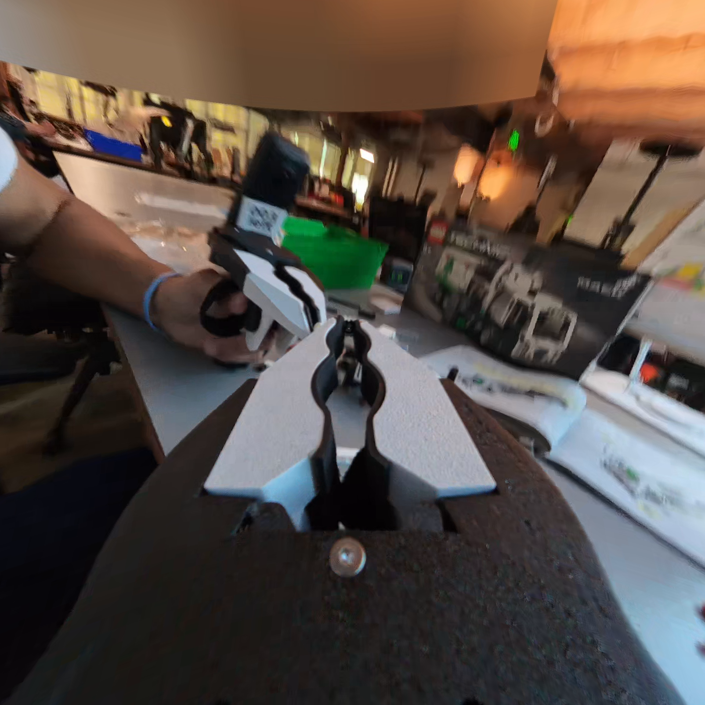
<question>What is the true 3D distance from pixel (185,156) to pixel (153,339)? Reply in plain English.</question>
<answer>The real-world distance between pixel (185,156) and pixel (153,339) is approximately 264.9 cm.</answer>
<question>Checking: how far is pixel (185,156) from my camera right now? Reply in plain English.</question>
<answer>The distance from the camera to pixel (185,156) is 224.6 cm.</answer>
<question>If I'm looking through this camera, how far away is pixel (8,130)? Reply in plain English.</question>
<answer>The distance from the camera to pixel (8,130) comes out to 127.0 cm.</answer>
